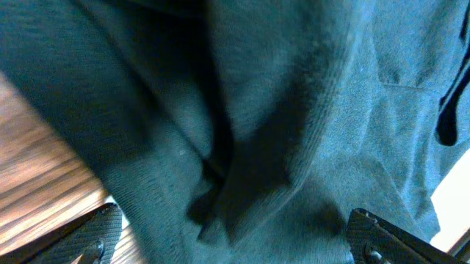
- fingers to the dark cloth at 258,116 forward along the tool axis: 1.7 centimetres
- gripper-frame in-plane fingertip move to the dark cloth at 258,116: right by 1.0 centimetres and up by 3.6 centimetres
